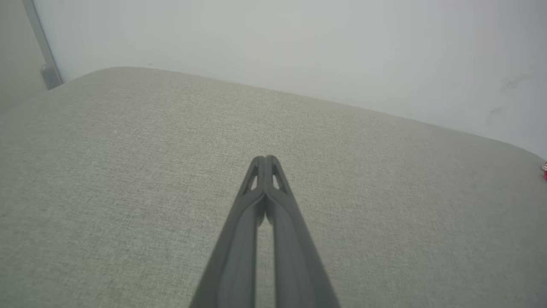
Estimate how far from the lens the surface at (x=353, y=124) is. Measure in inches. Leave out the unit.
15.0
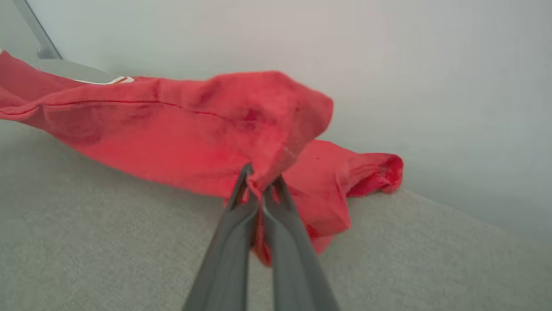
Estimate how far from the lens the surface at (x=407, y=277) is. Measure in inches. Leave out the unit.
8.3
